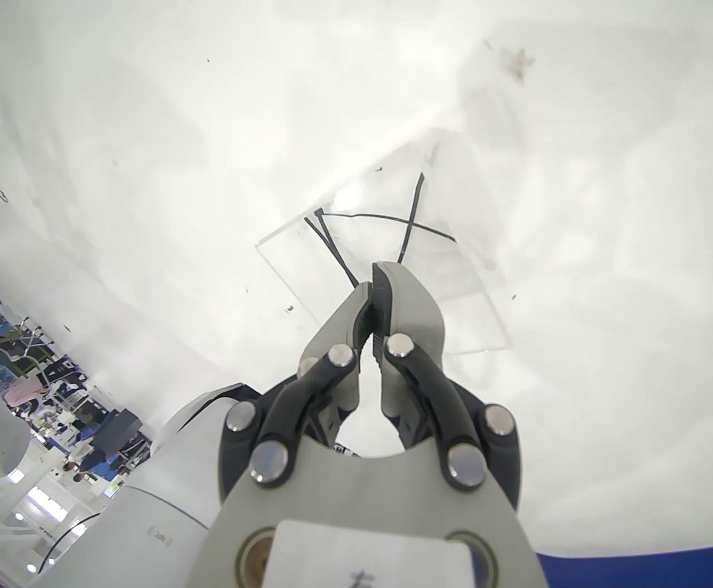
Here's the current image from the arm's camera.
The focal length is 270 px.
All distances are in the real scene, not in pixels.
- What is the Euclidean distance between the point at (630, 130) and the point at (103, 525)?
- approximately 67.1cm
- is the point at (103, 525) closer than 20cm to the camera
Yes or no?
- no
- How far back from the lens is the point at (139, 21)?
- approximately 12.6cm
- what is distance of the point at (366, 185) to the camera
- approximately 14.0cm
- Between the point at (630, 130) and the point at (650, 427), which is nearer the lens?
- the point at (630, 130)
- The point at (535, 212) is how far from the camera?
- approximately 12.0cm
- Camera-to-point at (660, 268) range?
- approximately 11.4cm
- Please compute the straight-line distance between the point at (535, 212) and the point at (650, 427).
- approximately 17.4cm
